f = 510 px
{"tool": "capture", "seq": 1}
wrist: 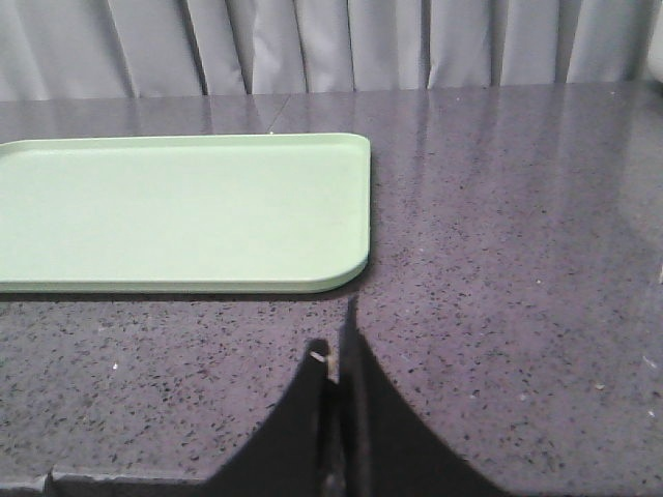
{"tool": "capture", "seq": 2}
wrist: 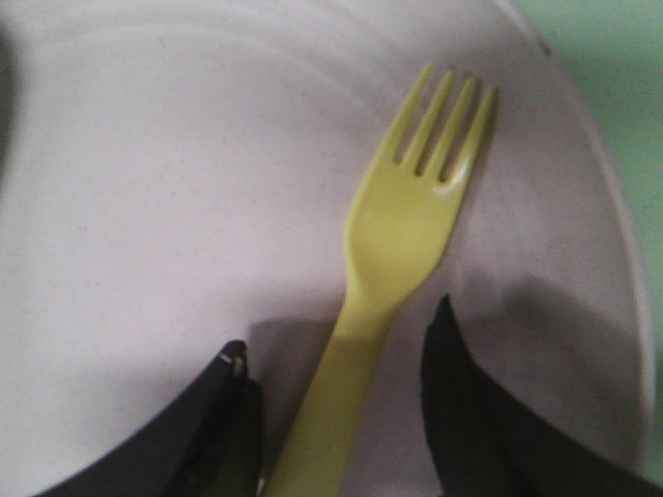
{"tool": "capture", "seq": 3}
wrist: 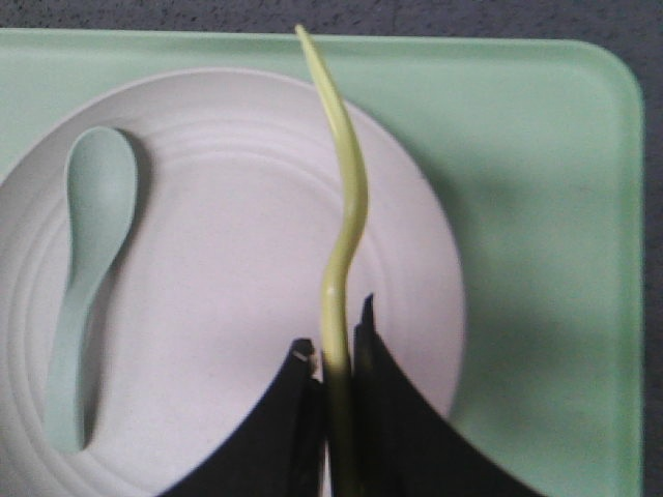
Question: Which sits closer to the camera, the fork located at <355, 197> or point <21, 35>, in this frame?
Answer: Looks like the fork located at <355, 197>.

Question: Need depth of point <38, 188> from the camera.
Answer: I'd say 24.3 cm.

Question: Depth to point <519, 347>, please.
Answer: Its depth is about 23.0 cm.

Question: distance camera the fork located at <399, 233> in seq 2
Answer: Its depth is about 12.6 cm.

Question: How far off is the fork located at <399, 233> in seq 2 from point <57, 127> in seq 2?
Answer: Estimated: 9.7 cm.

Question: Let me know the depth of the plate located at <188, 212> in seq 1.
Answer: Roughly 37.7 cm from the viewpoint.

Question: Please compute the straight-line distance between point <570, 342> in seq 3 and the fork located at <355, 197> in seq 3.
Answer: About 15.9 cm, straight-line.

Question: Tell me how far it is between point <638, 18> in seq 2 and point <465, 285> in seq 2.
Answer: About 8.4 cm.

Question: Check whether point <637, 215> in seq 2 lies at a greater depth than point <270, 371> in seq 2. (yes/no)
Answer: Yes

